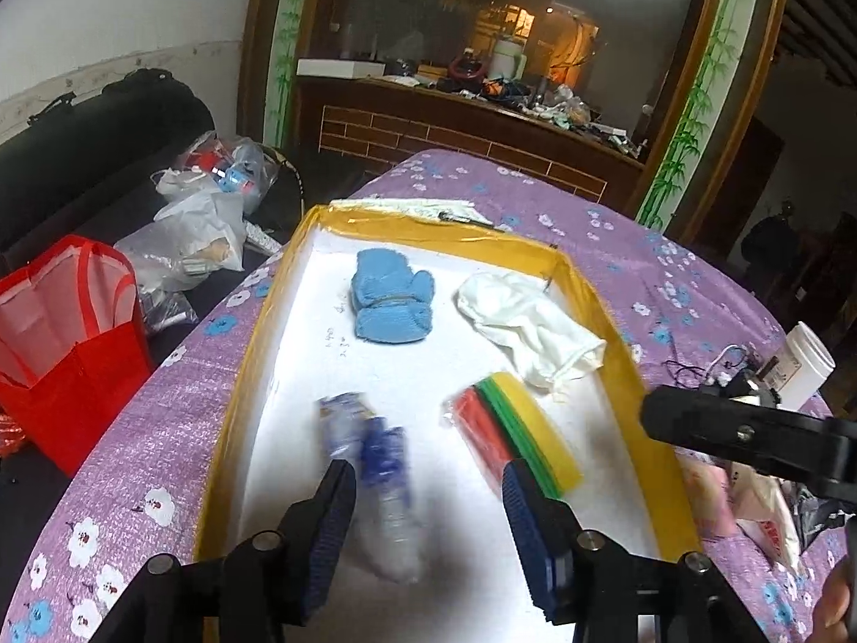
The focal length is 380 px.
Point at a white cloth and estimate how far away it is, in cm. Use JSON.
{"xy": [530, 325], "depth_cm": 25.2}
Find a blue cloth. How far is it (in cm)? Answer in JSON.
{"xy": [393, 306], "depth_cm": 22.8}
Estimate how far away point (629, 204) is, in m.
1.076
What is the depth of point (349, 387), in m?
0.214
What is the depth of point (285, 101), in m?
1.180
